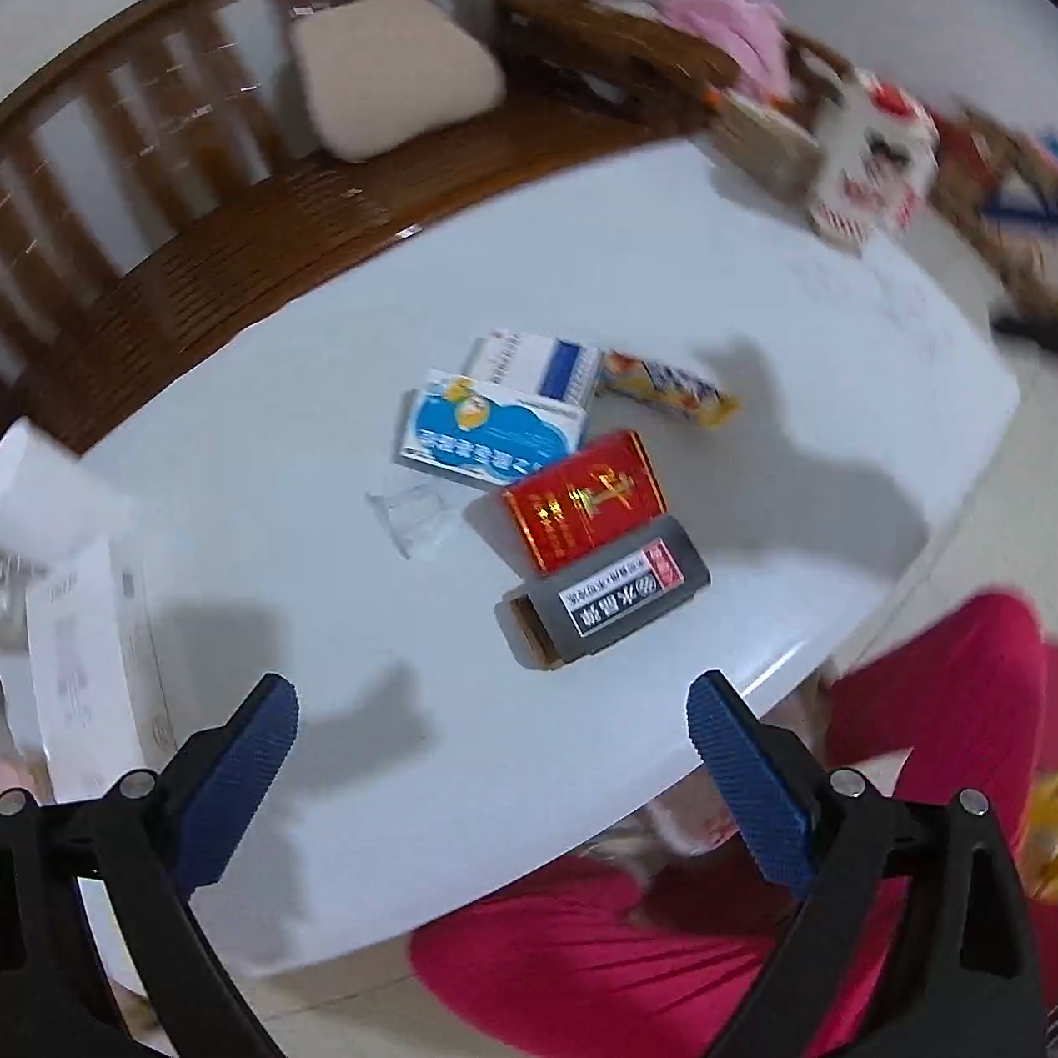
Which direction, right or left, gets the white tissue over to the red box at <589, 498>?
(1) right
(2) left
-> (1) right
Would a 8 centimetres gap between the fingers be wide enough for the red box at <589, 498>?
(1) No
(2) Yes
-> (2) Yes
